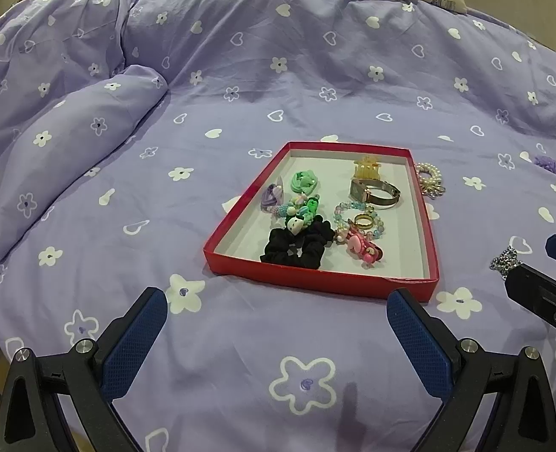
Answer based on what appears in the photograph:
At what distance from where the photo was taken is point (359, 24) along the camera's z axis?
498 mm

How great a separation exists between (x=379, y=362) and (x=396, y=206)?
0.699ft

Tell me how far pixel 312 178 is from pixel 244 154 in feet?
0.499

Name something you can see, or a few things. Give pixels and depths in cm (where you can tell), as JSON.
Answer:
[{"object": "gold ring", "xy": [363, 218]}, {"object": "pink clip", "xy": [363, 250], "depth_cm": 24.1}, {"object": "purple scrunchie", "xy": [547, 164]}, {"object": "black scrunchie", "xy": [296, 243], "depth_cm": 25.7}, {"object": "pearl bracelet", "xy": [429, 181]}, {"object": "silver chain", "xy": [504, 260]}]

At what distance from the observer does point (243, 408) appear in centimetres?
14.0

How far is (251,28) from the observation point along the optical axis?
521mm

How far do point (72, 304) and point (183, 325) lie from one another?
0.149m

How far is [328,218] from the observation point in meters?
0.306

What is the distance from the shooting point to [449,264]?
0.219 metres

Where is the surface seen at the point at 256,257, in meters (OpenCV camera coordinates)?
(-0.021, 0.032, 0.263)

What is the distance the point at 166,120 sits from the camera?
0.596m

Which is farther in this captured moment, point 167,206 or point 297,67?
point 297,67

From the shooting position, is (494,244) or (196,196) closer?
(494,244)

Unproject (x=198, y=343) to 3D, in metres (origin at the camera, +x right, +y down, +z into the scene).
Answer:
(-0.063, 0.094, 0.189)

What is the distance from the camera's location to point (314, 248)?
0.239 metres

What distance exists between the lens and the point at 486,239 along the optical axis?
236mm

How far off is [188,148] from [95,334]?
0.389m
